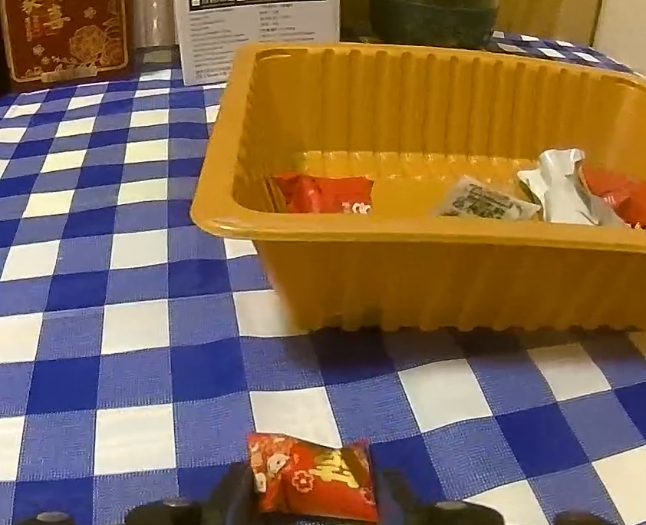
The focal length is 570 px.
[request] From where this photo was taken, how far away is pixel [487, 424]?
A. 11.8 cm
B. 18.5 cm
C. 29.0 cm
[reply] B
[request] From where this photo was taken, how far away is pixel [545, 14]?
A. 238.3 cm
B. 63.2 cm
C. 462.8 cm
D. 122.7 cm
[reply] B
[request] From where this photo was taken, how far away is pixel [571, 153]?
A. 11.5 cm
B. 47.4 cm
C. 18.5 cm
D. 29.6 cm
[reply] D
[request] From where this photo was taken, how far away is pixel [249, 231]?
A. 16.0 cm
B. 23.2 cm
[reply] A
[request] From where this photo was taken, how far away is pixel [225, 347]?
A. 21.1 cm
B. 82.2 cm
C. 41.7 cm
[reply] A
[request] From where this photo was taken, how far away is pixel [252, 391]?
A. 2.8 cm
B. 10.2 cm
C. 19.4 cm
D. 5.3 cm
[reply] C
